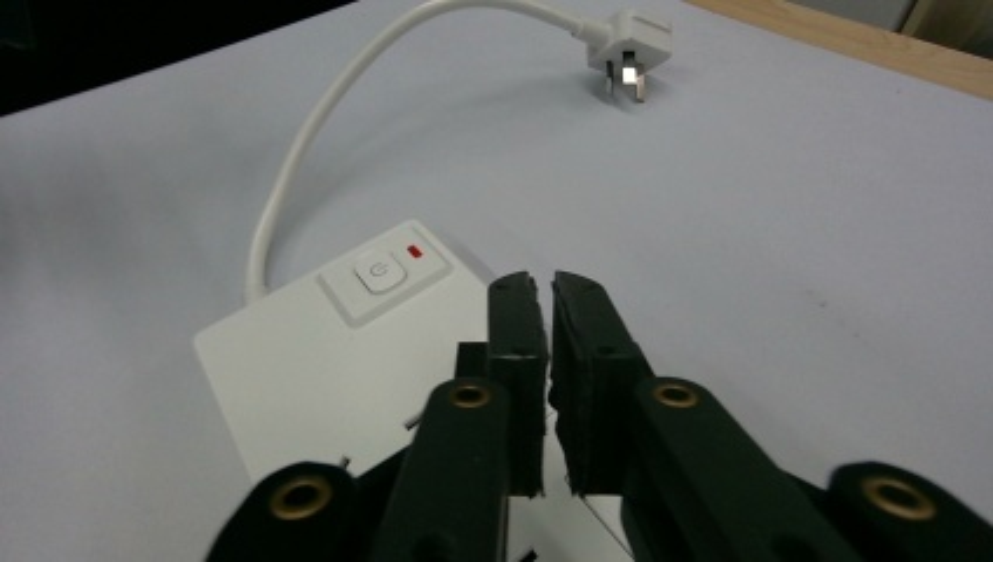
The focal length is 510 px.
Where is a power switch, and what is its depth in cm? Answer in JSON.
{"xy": [380, 272], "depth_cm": 16.6}
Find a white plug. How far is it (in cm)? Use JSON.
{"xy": [628, 40], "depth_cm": 24.9}
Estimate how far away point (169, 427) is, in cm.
16.5
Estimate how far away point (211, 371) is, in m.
0.149
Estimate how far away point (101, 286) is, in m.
0.208
